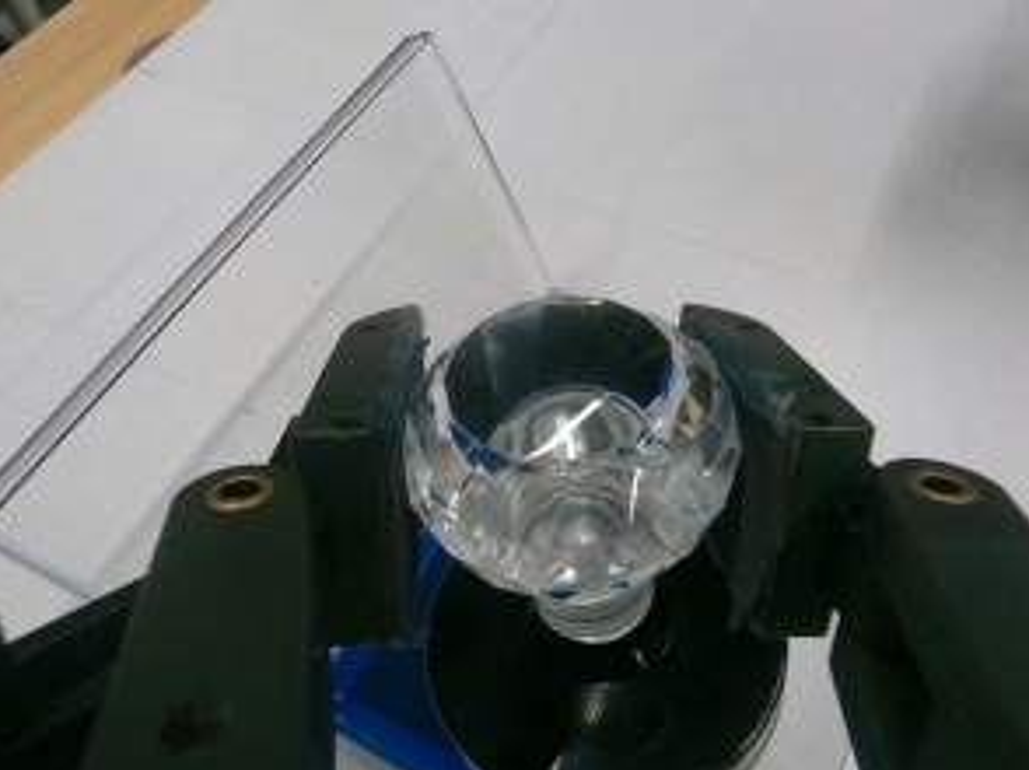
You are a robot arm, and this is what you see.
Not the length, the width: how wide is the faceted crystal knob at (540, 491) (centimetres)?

around 4.0 centimetres

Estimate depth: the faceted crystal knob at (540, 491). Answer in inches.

around 3.5 inches

